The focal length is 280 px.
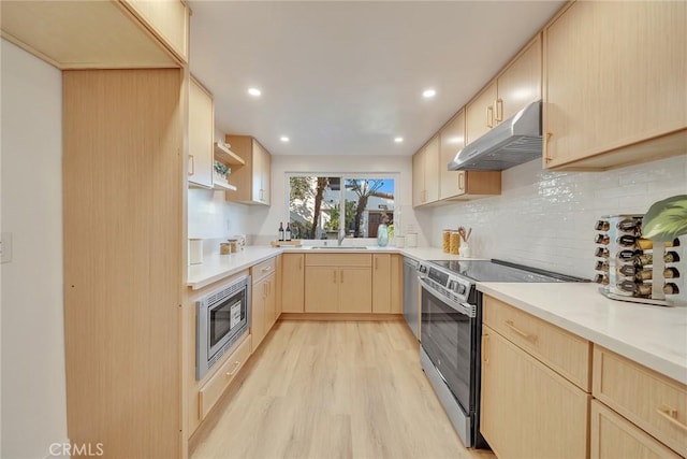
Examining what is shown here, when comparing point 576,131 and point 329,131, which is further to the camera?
point 329,131

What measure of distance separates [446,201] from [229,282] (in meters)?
2.37

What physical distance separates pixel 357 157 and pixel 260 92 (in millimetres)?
2155

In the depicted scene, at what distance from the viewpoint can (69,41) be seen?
1.17m

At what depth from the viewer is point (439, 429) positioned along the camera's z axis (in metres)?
1.65

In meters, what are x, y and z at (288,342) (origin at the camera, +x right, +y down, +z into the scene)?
(-0.57, 1.16, 2.87)

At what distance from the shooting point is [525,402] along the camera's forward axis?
1.13 m

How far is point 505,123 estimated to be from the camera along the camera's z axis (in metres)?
1.55

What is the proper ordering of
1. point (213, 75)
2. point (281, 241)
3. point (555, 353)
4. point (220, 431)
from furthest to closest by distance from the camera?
point (281, 241) → point (213, 75) → point (220, 431) → point (555, 353)

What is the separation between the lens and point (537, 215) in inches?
78.0

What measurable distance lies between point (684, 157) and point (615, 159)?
20 centimetres

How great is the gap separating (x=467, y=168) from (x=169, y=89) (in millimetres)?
2071

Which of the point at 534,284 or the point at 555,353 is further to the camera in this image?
the point at 534,284

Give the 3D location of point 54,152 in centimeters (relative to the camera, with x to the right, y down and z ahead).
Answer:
(-137, -37, 133)

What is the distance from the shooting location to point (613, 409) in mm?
784

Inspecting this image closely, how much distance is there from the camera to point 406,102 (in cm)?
233

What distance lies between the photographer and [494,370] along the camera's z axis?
1.37 m

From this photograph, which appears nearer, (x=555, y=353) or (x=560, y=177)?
(x=555, y=353)

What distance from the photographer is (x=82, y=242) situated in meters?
1.37

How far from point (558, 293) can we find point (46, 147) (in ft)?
7.90

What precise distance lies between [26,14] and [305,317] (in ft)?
10.6

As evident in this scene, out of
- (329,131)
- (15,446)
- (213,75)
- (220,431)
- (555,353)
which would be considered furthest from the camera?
(329,131)

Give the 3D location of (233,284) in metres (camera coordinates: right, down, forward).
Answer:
(-0.77, 0.38, 1.95)
